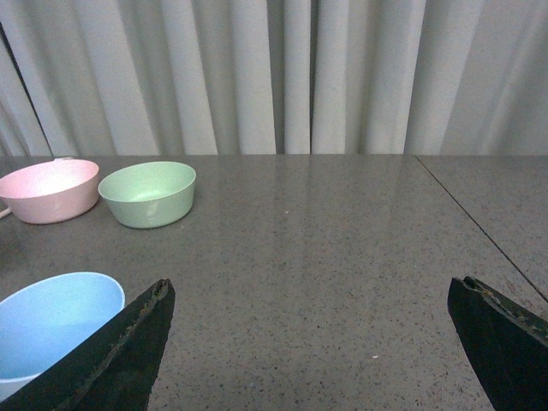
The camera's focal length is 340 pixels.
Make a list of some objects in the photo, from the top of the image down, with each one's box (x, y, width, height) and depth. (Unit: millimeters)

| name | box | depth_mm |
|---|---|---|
| pink bowl | [0, 159, 99, 65] | 483 |
| light green bowl | [98, 162, 98, 67] | 479 |
| light blue bowl | [0, 272, 125, 129] | 221 |

